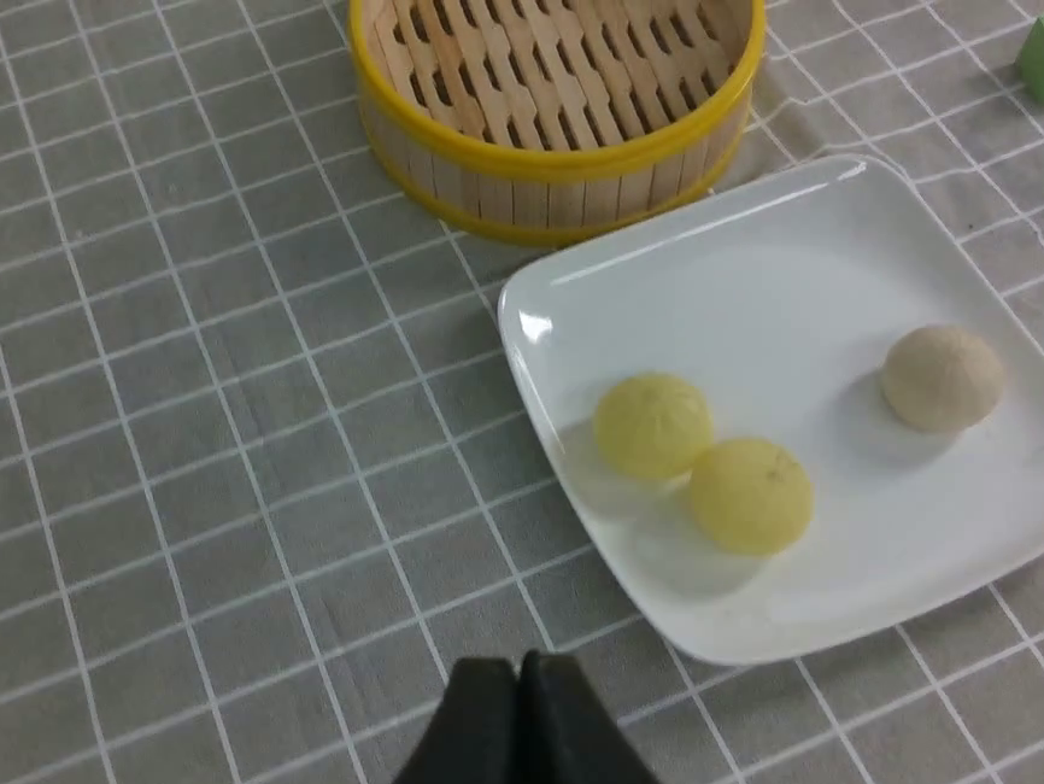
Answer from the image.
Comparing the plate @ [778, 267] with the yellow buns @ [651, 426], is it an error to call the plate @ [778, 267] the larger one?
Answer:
No
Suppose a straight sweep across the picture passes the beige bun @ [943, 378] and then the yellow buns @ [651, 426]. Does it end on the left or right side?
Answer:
Left
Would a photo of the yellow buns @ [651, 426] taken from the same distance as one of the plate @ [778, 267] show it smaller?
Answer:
Yes
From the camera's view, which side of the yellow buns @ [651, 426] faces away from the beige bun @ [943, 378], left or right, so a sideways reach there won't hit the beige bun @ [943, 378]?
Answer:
Left
